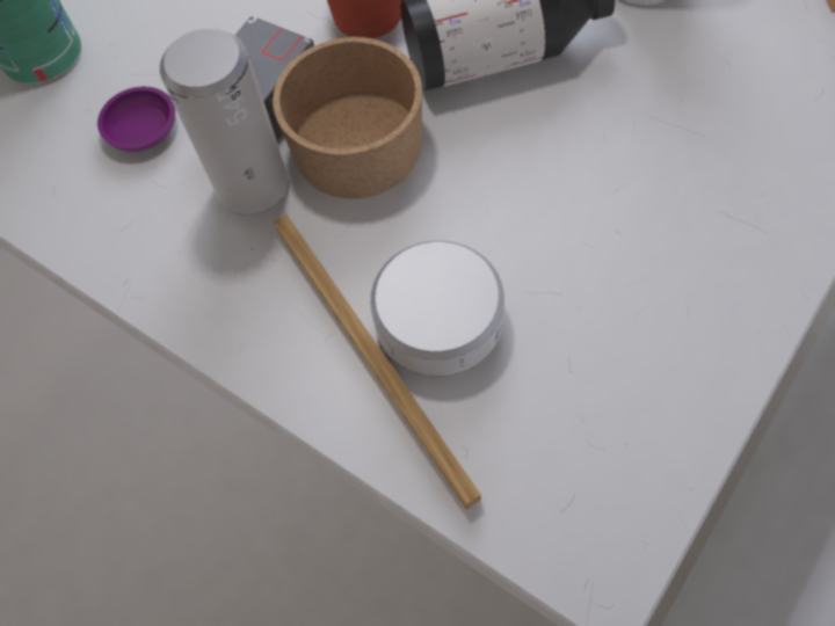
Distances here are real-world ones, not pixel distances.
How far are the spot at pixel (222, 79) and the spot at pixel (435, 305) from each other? approx. 0.185 metres
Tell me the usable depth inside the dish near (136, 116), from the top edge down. approx. 0.011 metres
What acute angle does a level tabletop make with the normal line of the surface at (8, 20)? approx. 0 deg
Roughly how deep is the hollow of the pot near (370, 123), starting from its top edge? approx. 0.049 metres
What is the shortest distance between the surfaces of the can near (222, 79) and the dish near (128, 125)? approx. 0.052 metres
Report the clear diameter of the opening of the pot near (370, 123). approx. 0.094 metres
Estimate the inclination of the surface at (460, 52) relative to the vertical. approx. 25 deg
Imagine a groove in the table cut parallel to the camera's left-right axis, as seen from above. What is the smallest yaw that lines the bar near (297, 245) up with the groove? approx. 57 deg
